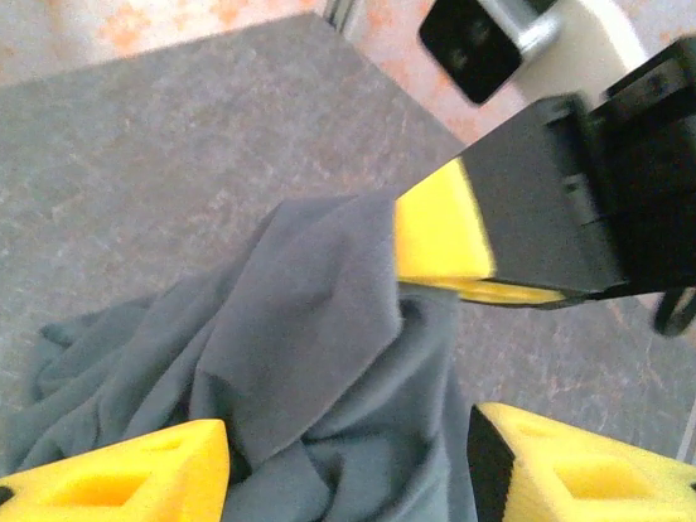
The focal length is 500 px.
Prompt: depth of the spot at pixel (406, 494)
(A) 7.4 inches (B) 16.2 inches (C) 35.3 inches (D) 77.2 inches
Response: A

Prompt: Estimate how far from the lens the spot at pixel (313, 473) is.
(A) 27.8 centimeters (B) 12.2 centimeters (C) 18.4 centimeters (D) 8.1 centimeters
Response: C

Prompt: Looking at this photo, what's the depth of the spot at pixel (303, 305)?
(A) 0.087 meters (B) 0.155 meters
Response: B

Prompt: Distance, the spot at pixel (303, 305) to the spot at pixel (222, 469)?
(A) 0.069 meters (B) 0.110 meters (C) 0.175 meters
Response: A

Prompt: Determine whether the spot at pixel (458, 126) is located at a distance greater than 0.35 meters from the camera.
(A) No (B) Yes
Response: B

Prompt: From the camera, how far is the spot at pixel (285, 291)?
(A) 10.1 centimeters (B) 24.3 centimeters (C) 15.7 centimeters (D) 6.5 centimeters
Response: C

